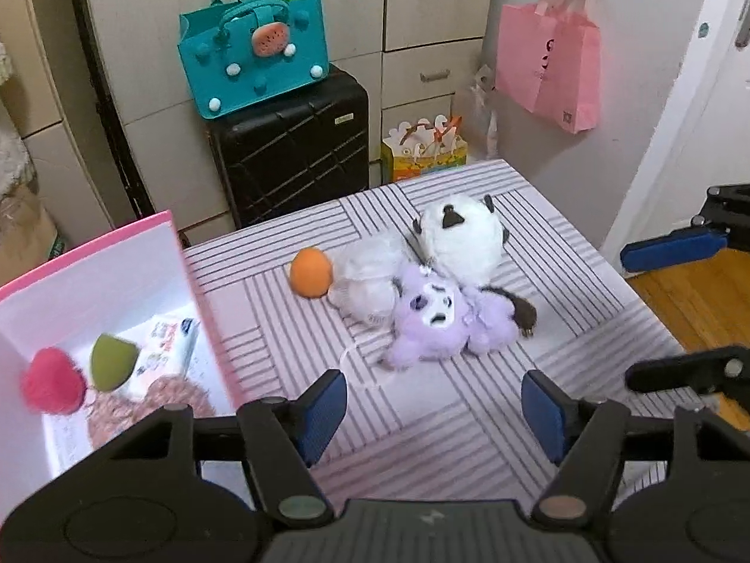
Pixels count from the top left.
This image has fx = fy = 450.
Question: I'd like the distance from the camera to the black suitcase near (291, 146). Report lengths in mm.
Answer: 910 millimetres

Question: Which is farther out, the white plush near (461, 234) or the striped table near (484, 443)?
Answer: the white plush

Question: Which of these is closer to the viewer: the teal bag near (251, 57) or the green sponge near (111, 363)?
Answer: the green sponge

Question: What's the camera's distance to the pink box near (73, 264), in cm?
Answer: 27.0 centimetres

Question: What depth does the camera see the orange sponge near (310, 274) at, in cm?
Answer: 38.0 centimetres

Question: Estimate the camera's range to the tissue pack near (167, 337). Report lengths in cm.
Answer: 32.8 centimetres

